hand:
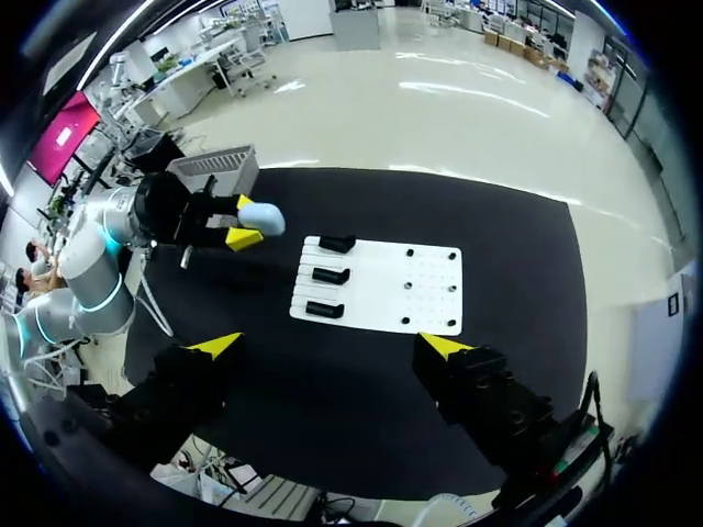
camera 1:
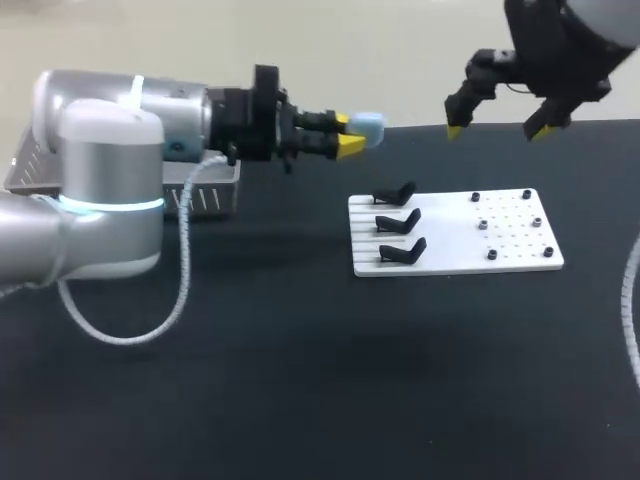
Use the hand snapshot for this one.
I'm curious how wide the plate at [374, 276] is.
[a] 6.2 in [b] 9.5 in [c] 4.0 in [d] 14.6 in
a
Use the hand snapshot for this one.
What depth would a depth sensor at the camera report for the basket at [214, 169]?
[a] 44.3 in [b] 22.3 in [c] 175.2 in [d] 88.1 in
b
